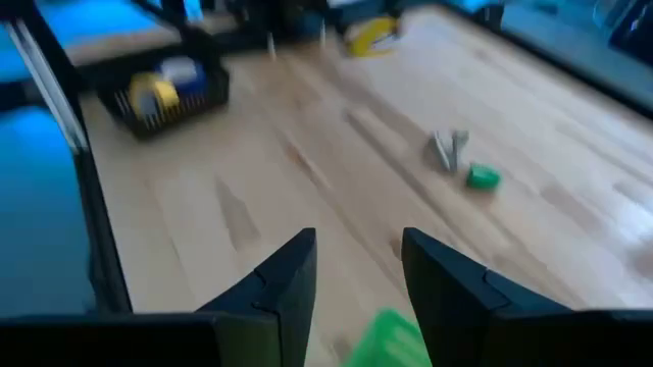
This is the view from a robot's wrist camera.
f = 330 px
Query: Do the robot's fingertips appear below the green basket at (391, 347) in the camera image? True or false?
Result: false
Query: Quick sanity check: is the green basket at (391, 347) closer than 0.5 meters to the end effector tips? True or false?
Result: true
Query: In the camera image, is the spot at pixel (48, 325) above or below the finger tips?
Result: below
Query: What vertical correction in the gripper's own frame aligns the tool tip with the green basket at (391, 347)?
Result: down 0.160 meters
